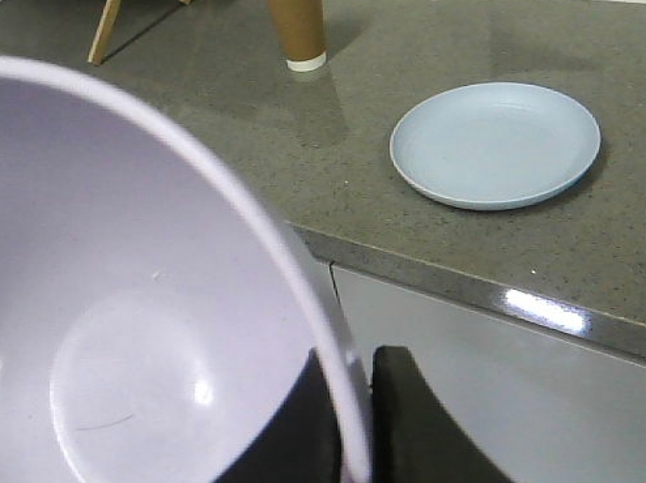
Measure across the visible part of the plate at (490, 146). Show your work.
Real span ≈ 22.2 cm
Endpoints: (390, 146), (598, 146)
Apparent span = 598 - 390 = 208 px
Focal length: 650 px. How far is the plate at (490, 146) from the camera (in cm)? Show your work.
Distance = focal length × real span / apparent span = 650 × 22.2 / 208 = 69.4 cm
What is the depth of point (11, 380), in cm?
16.0
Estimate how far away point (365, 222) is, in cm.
68.8
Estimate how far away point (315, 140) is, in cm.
81.6
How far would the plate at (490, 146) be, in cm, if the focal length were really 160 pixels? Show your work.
Distance = focal length × real span / apparent span = 160 × 22.2 / 208 = 17.1 cm
